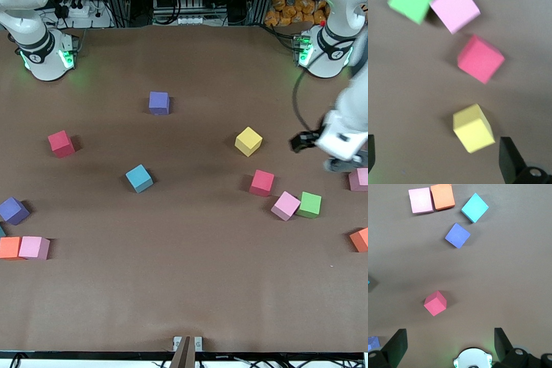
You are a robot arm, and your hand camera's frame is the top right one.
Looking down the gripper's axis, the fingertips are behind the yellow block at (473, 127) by 24.7 centimeters.
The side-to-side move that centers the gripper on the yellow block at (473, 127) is 5.5 centimeters to the right.
